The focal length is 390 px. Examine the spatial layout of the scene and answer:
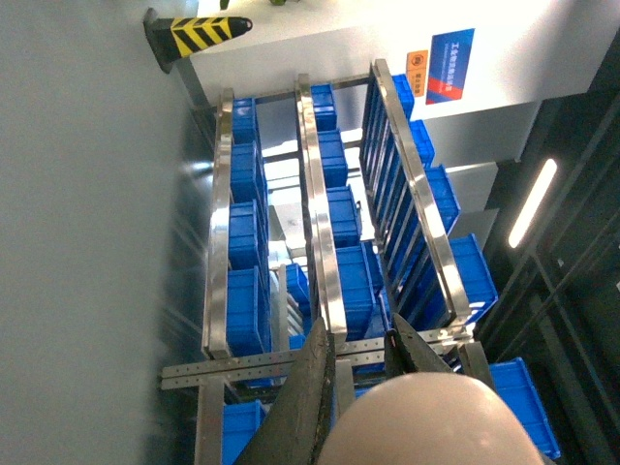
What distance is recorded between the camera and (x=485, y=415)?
2.65 inches

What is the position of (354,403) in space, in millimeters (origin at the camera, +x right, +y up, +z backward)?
(7, -31, -76)

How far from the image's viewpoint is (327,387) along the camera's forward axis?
0.08 m

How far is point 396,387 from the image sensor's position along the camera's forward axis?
74 mm

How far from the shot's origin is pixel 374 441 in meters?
0.07

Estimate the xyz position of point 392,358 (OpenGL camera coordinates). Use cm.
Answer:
(1.9, -3.0, -9.9)

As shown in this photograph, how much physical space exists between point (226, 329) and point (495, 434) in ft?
5.88

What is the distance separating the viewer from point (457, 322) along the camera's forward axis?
1689mm

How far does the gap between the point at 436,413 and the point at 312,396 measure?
0.02 meters

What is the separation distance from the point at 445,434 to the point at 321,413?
2.4cm

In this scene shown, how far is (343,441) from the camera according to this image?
7.0cm

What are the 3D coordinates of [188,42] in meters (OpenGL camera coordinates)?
(-0.777, 1.213, -2.322)

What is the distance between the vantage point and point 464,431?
0.214 ft

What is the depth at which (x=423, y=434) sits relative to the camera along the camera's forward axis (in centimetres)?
6.6

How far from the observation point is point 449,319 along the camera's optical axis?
167.1 cm
